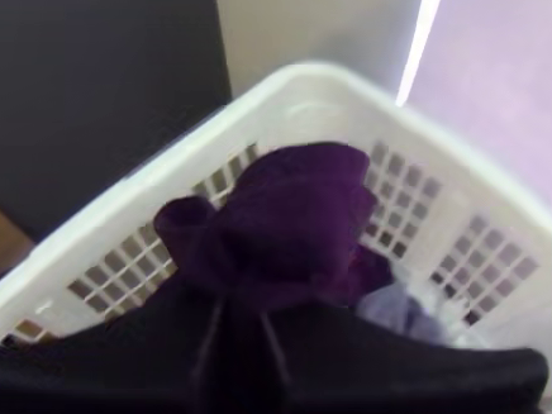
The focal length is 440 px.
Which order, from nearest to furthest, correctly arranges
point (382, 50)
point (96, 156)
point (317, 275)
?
point (317, 275) < point (382, 50) < point (96, 156)

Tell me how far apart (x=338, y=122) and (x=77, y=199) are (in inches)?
37.64

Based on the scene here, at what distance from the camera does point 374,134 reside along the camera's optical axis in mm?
410

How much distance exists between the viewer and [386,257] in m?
0.517

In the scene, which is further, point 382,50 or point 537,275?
point 382,50

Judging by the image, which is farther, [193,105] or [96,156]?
[193,105]

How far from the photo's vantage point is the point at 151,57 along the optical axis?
39.66 inches

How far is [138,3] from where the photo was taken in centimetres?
86.6

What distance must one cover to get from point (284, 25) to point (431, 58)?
1.235ft

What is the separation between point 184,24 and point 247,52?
18.1 cm

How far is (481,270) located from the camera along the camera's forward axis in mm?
400

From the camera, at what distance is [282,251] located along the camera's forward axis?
0.090 m

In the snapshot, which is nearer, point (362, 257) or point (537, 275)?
point (537, 275)

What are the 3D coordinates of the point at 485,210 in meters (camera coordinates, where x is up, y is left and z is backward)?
(-0.006, -0.186, -0.357)

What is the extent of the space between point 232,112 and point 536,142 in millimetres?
461

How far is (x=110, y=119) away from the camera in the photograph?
3.450ft

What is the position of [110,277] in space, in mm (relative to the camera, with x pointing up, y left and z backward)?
(-69, 154, -388)

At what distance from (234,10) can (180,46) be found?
172 mm

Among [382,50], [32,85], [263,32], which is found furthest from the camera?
[263,32]

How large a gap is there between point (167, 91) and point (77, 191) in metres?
0.378

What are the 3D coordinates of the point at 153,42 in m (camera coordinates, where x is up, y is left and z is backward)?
(0.399, 0.294, -0.979)

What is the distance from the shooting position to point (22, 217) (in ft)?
3.380

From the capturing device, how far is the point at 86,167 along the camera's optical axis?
3.604ft
